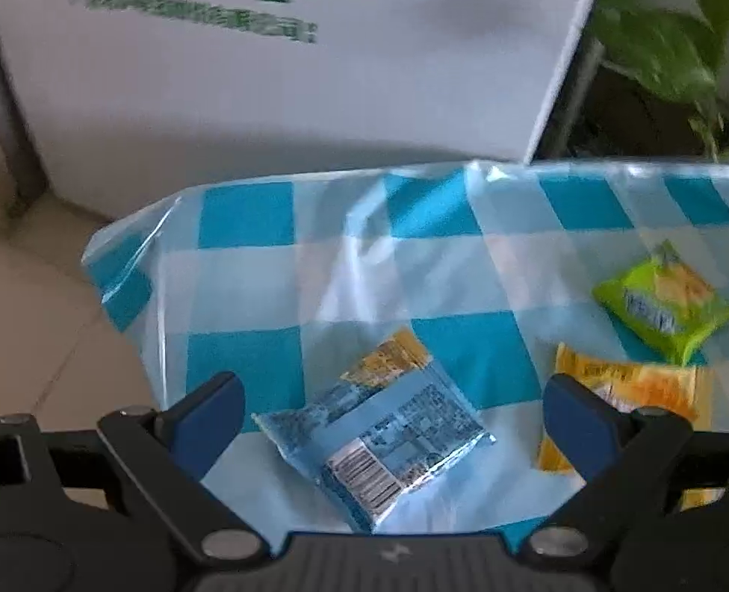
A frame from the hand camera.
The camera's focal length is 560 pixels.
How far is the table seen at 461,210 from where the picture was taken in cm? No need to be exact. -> Roughly 33 cm.
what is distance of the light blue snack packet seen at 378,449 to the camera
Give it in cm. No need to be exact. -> About 22 cm from the camera.
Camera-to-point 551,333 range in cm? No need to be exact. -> It's roughly 28 cm from the lens.
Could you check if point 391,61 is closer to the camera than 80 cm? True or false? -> True.
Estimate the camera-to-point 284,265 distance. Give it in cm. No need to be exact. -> Roughly 29 cm from the viewpoint.
